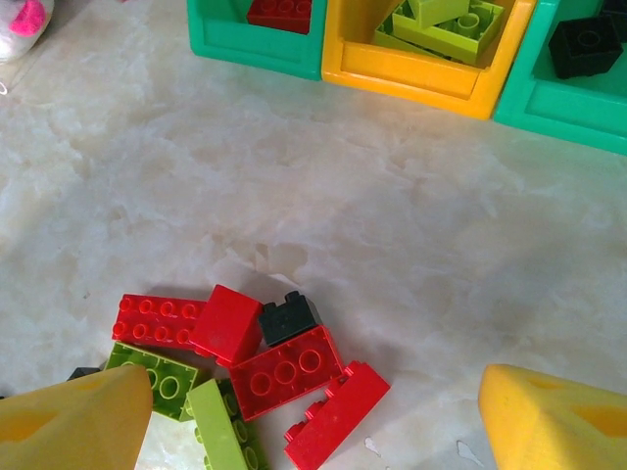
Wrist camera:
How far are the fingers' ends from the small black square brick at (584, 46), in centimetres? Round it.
28 cm
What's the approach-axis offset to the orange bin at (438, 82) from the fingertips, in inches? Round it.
8 in
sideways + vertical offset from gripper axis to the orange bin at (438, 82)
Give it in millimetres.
right by 80 mm / up by 56 mm
